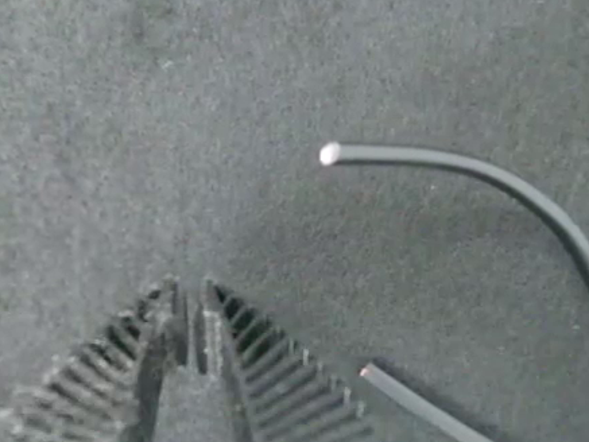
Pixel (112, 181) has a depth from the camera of 0.138m.
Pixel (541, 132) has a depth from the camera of 0.145m.
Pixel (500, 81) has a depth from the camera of 0.142m.
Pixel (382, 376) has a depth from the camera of 0.149m.
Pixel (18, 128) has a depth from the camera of 0.135m.
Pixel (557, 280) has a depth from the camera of 0.150m.
